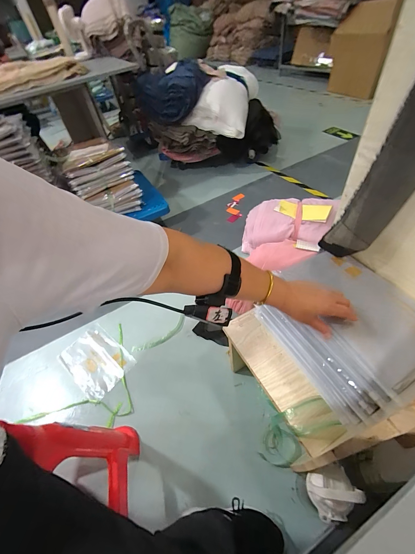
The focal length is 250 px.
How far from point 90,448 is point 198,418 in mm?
364

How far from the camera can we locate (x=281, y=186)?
5.738ft

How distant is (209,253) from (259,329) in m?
0.39

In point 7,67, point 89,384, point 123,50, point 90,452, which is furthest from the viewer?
point 123,50

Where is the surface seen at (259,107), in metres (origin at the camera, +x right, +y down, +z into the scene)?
(0.353, -1.151, 1.698)

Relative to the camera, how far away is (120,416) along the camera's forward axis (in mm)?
878

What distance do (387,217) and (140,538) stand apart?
612 millimetres

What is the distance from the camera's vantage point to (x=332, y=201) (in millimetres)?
1107

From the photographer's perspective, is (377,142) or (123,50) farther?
(123,50)

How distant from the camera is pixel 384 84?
0.40 m

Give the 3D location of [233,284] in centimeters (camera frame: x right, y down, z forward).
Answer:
(3.8, 1.0, 36.4)

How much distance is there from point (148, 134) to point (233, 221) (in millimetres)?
1291

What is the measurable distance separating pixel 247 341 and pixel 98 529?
439 millimetres

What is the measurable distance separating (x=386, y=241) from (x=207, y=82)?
158.4 centimetres

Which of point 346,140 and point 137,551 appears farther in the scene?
point 346,140

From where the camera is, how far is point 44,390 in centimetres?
95.3

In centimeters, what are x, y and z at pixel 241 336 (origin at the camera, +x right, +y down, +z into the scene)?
(9.1, 15.6, 65.6)

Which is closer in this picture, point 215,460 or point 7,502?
point 7,502

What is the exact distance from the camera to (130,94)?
1.85m

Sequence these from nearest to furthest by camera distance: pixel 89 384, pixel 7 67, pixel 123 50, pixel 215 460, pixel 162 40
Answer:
pixel 215 460
pixel 89 384
pixel 7 67
pixel 123 50
pixel 162 40

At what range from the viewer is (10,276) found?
17.7 centimetres

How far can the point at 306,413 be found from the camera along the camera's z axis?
533 millimetres

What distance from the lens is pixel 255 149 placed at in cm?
170.9
